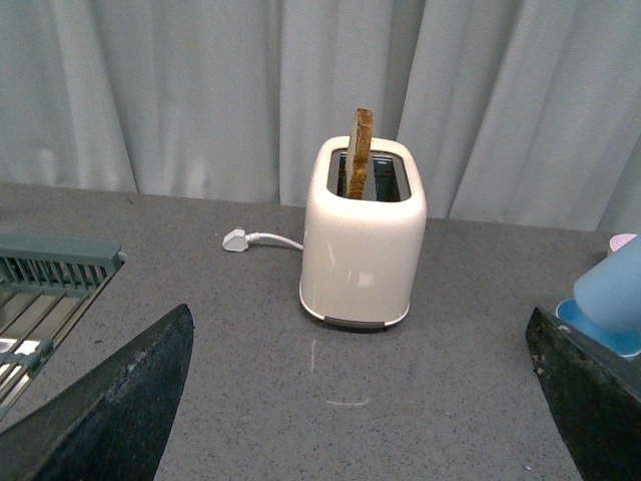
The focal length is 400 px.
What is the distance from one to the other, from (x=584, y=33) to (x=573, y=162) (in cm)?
19.2

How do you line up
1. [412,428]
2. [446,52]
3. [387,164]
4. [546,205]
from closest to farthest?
[412,428] < [387,164] < [446,52] < [546,205]

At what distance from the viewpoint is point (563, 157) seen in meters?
0.643

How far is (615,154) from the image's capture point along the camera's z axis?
0.634 metres

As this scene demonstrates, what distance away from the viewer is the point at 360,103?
0.626m

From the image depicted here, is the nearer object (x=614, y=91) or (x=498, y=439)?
(x=498, y=439)

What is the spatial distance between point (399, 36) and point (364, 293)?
0.392 m

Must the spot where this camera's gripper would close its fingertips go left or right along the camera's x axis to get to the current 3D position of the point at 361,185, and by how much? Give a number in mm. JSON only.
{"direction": "right", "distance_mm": 33}

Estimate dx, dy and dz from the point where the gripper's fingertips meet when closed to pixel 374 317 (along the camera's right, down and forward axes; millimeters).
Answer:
(53, 60, 358)

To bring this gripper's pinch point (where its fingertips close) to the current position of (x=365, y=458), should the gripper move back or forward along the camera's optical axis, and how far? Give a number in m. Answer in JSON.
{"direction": "forward", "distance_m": 0.251}

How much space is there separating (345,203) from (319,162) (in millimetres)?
107

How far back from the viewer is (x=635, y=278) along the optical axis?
0.347 meters

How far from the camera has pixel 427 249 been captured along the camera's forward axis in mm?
637

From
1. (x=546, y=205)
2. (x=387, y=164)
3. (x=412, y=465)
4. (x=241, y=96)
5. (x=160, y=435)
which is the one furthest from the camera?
(x=546, y=205)

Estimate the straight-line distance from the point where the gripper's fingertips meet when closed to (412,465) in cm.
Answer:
31.0

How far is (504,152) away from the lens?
635 millimetres

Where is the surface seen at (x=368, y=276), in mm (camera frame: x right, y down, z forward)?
(51, 31, 428)

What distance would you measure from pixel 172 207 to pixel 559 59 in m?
0.649

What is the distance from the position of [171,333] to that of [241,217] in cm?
61.0

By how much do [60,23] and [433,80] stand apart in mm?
558

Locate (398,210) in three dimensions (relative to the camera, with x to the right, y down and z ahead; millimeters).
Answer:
(77, -35, 397)

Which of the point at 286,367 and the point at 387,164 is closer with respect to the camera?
the point at 286,367

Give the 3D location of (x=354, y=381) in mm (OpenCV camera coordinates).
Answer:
(36, 142, 420)

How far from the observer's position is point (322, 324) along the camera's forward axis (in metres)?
0.486

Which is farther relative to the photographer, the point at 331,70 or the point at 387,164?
the point at 331,70

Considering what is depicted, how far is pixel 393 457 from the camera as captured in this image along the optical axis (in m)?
0.355

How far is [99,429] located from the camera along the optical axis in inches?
2.53
